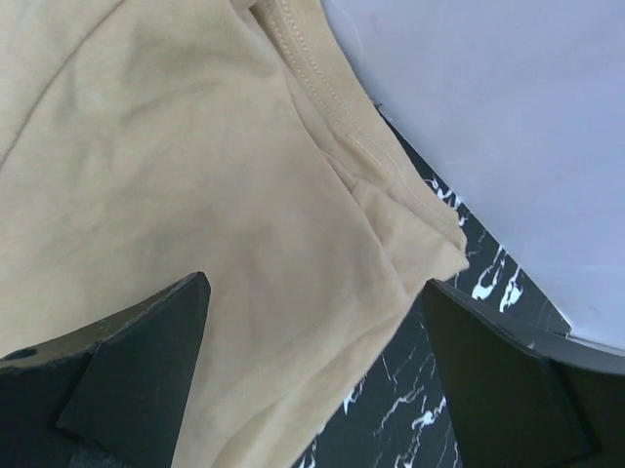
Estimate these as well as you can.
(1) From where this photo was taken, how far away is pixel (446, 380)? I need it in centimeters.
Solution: Around 12.5 cm.
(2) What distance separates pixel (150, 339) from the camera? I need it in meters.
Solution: Roughly 0.100 m from the viewpoint.
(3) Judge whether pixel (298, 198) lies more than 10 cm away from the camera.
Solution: Yes
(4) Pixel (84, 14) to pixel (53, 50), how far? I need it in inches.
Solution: It comes to 0.6 in.
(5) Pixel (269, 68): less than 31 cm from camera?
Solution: Yes
